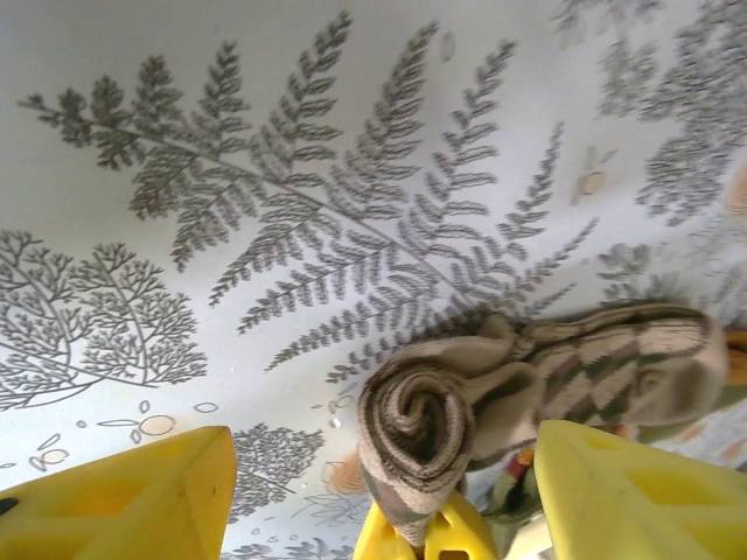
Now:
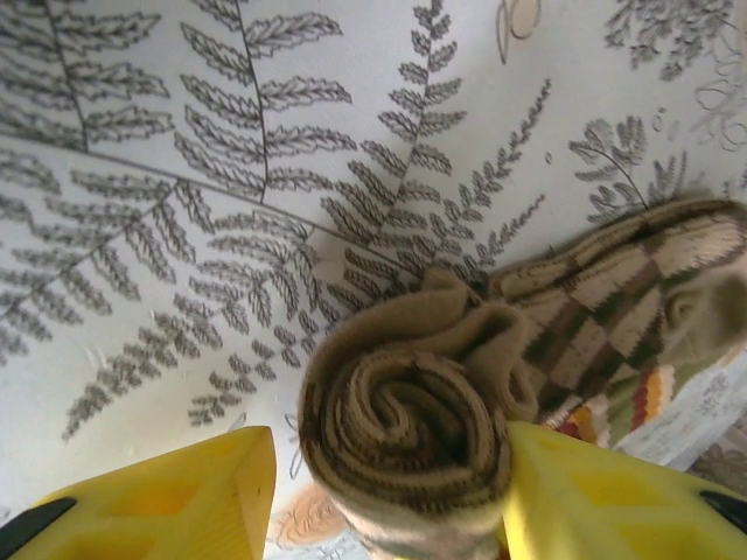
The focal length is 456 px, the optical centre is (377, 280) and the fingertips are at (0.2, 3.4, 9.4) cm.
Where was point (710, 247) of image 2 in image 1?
[678, 341]
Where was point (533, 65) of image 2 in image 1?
[590, 209]
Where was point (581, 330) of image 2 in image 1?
[574, 379]
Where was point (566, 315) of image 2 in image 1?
[569, 365]
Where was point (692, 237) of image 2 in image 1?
[668, 331]
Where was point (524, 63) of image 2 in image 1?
[584, 207]
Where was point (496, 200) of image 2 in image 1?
[546, 280]
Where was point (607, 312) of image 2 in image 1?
[596, 369]
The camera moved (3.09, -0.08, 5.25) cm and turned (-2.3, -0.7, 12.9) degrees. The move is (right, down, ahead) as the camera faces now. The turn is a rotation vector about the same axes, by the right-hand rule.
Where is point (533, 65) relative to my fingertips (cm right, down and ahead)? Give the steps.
Match in image 1: (590, 209)
Lens distortion: small
With the camera's turn undone = (590, 209) rotated by (2.3, 0.7, -12.9) degrees = (575, 143)
Disparity in y = 143 - 65 = 78 px
Pixels from centre = 143 - 280 = -137 px
Depth = (focal length * move down - pixels from centre * move ahead) / disparity = (456 * (-0.08) - (-137) * 5.25) / 78 = (-36.48 - (-719.25)) / 78 = 682.77 / 78 = 8.8 cm
Right of the camera = (x - centre x) * depth / focal length = (533 - 377) * 8.8 / 456 = 3.0 cm
Down from the camera = (y - centre y) * depth / focal length = (65 - 280) * 8.8 / 456 = -4.1 cm
Offset = (right, down, depth) - fingertips = (3.0, -4.1, 8.8) - (0.2, 3.4, 9.4) = (2.8, -7.5, -0.6) cm
Would the fingertips close on that exact spot? no
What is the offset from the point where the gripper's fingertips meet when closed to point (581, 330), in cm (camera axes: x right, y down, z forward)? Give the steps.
Match in image 1: (574, 379)
Lens distortion: small
With the camera's turn undone = (574, 379) rotated by (2.3, 0.7, -12.9) degrees = (595, 314)
Disparity in y = 314 - 330 = -16 px
Pixels from centre = 314 - 280 = 34 px
Depth = (focal length * move down - pixels from centre * move ahead) / disparity = (456 * (-0.08) - 34 * 5.25) / (-16) = (-36.48 - 178.5) / (-16) = -214.98 / (-16) = 13.4 cm
Right of the camera = (x - centre x) * depth / focal length = (581 - 377) * 13.4 / 456 = 6.0 cm
Down from the camera = (y - centre y) * depth / focal length = (330 - 280) * 13.4 / 456 = 1.5 cm
Offset = (right, down, depth) - fingertips = (6.0, 1.5, 13.4) - (0.2, 3.4, 9.4) = (5.8, -1.9, 4.0) cm
Would the fingertips close on that exact spot? no
